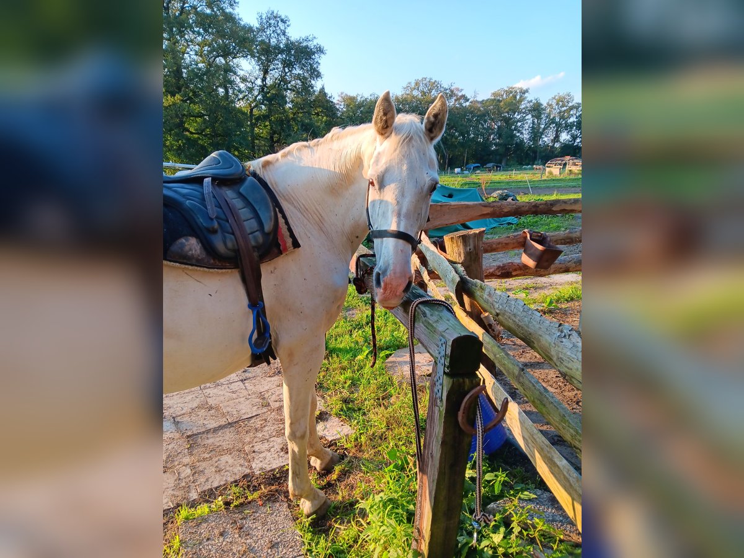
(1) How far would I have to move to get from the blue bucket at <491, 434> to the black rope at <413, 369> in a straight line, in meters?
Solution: 0.84 meters
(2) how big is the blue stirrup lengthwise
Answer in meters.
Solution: 0.18 meters
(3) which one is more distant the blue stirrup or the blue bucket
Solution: the blue bucket
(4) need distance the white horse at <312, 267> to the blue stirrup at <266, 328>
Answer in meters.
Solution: 0.27 meters
